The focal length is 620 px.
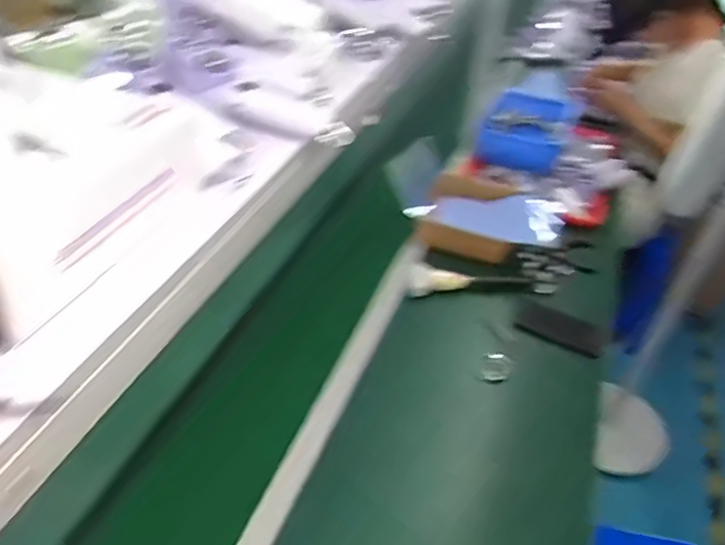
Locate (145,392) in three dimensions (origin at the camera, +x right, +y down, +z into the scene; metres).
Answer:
(-0.384, 0.212, 1.090)

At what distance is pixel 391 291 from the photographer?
128.7cm

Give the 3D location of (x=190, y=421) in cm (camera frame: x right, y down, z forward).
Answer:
(-31.3, 27.1, 112.2)

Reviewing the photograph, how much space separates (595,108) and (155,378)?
1669mm

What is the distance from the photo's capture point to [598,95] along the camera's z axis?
2.17 meters

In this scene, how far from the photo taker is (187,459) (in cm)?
111.7

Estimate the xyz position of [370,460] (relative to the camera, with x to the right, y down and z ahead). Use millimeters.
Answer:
(27, 672, 2202)

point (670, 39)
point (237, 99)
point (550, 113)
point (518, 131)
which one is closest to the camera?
point (237, 99)

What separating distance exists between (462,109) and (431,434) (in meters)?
1.17

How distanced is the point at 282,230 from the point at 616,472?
1495 mm

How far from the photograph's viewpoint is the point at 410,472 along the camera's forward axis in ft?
7.32

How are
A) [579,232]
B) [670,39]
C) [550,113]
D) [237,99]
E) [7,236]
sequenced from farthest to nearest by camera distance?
[670,39], [550,113], [579,232], [237,99], [7,236]

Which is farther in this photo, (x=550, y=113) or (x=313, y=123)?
(x=550, y=113)

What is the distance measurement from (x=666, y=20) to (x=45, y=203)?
2152 mm

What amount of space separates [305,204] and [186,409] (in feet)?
1.44

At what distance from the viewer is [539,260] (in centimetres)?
137.8

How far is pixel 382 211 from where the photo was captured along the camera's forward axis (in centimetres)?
130.9

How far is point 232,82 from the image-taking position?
2.175 ft

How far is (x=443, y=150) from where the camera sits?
162.7 centimetres

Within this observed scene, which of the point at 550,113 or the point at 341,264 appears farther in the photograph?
the point at 550,113

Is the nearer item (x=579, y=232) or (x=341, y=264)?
(x=341, y=264)

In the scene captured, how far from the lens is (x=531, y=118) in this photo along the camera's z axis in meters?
1.94

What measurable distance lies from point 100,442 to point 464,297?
747 mm
